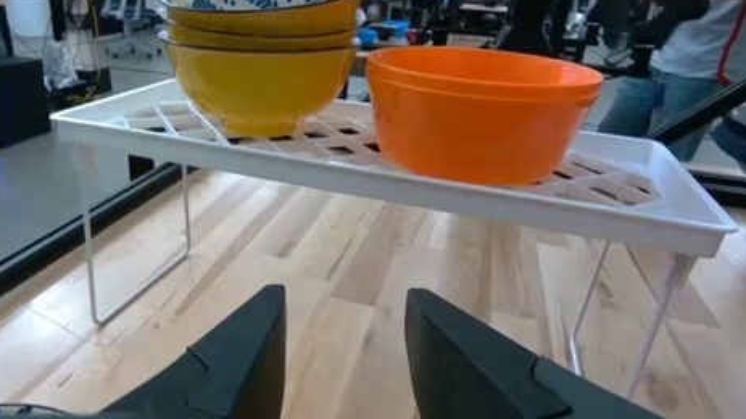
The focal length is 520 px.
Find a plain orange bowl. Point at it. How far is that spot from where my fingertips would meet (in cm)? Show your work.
Where the fingertips would meet: pixel (357, 315), depth: about 11.0 cm
Plain orange bowl: pixel (460, 137), depth: about 24.2 cm
Ahead = object depth - fingertip depth = 24.2 - 11.0 = 13.2 cm
Right of the fingertips: about 6.0 cm
Down from the fingertips: about -5.9 cm
Distance = sqrt(ahead^2 + right^2 + down^2) = sqrt(13.2^2 + 6.0^2 + (-5.9)^2) = 15.7 cm
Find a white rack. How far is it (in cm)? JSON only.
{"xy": [606, 189], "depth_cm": 26.9}
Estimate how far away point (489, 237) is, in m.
0.535
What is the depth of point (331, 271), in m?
0.462
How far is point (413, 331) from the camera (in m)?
0.101
